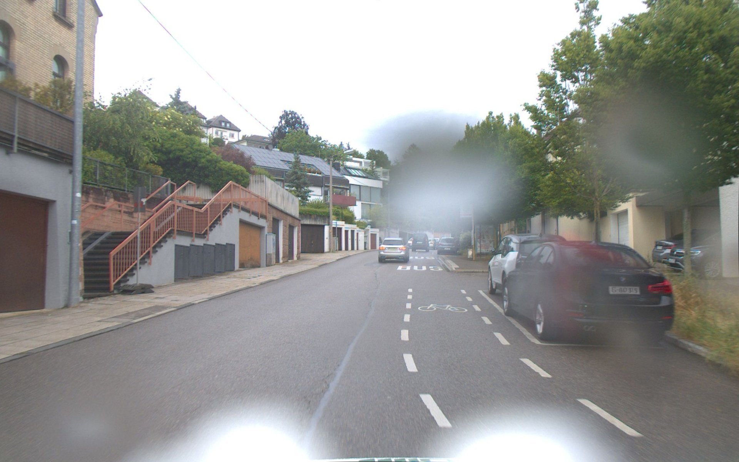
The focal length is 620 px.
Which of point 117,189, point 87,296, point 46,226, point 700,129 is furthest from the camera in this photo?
point 117,189

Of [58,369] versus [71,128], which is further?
[71,128]

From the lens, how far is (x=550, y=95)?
17.8 metres

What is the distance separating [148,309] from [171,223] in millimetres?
6741

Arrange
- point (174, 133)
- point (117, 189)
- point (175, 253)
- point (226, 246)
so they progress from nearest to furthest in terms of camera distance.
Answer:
point (175, 253), point (117, 189), point (226, 246), point (174, 133)

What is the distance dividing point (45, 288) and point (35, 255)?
0.75 m

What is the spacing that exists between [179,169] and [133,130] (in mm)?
8938

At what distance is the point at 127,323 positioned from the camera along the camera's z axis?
443 inches

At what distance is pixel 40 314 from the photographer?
12.1 metres

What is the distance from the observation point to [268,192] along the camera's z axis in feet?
105

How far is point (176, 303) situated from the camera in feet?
46.4

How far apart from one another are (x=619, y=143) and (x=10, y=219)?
11.7 metres

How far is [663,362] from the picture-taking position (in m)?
7.80

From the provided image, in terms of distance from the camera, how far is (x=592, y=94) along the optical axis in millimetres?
11622

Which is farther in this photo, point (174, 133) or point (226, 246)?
point (174, 133)

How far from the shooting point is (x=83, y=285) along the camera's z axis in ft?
46.7

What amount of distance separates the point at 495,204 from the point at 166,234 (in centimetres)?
1763

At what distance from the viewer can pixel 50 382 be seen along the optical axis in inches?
260

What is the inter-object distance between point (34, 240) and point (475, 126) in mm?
31653

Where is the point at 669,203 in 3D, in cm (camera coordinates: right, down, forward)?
(1101, -84, 2331)

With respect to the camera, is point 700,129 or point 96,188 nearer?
point 700,129

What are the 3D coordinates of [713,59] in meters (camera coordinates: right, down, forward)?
(5.47, -2.58, 10.06)

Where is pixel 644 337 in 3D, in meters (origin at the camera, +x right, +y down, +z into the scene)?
(3.57, 1.39, 8.23)
